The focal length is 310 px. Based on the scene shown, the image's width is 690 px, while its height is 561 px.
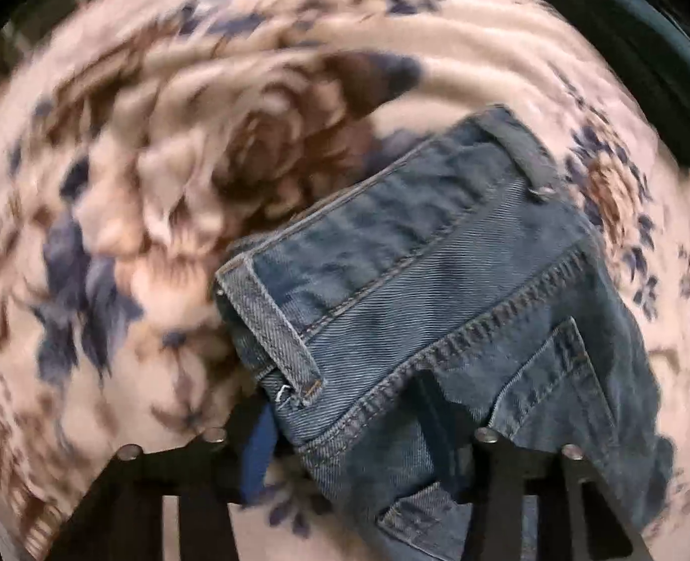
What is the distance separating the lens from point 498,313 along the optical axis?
121 mm

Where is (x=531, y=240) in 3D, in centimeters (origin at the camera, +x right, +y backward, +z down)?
(9.0, -13.0, -2.1)

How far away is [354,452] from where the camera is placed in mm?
106

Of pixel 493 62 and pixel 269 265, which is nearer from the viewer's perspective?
pixel 269 265

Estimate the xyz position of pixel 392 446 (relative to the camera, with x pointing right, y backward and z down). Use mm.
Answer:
(19, -108, 65)

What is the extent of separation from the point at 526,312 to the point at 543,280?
2.0cm

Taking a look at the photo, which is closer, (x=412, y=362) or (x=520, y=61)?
(x=412, y=362)

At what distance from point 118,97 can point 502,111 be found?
0.22 meters

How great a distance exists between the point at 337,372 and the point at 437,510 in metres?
0.09

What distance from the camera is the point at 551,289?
0.13 metres

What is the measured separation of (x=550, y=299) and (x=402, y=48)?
17.2 centimetres

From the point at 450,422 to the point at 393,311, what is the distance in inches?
1.90

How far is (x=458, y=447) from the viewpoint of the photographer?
6.7cm

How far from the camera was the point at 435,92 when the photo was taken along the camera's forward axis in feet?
0.52

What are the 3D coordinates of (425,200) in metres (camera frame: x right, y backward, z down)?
(0.034, -0.125, -0.034)

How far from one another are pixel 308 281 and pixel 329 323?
0.02m

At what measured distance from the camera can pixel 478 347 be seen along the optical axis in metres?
0.12

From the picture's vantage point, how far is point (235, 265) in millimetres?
116

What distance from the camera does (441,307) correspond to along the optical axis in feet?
0.39

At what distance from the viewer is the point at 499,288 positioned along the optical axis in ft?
0.40
